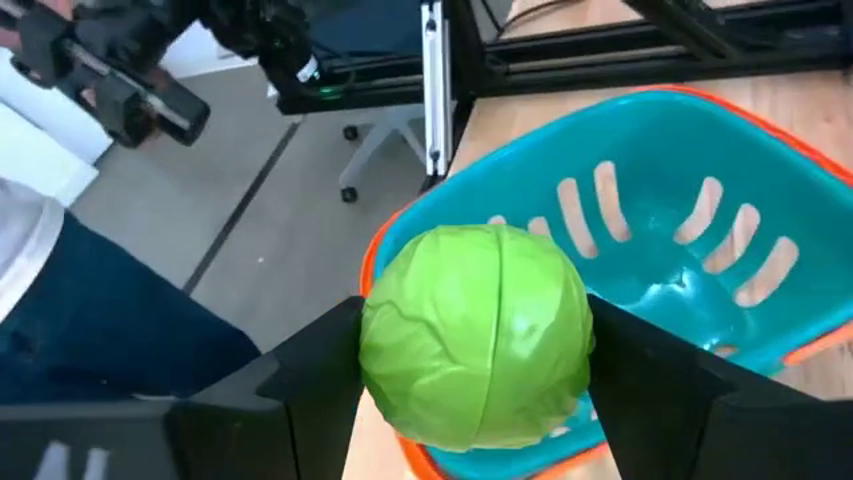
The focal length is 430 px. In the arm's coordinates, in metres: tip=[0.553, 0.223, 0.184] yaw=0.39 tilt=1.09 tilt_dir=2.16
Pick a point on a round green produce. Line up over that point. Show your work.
Round green produce: pixel (477, 324)
Going straight down, the gripper lands at: (475, 314)
Offset right in the image: about 0.006 m
Offset up in the image: about -0.015 m
Image right, in the arm's axes = (cos(yaw), sin(yaw)) = (cos(0.39), sin(0.39)) = (0.925, 0.380)
Image up, in the arm's axes = (-sin(yaw), cos(yaw)) = (-0.380, 0.925)
Move = offset right * image right + offset up * image up = 0.006 * (0.925, 0.380) + (-0.015) * (-0.380, 0.925) = (0.011, -0.012) m
Goal = tip + move = (0.553, 0.223) + (0.011, -0.012) = (0.564, 0.211) m
Length of the move = sqrt(0.011^2 + (-0.012)^2) = 0.016 m
Lined up to begin with (within 0.02 m)? 0.016 < 0.02, so yes
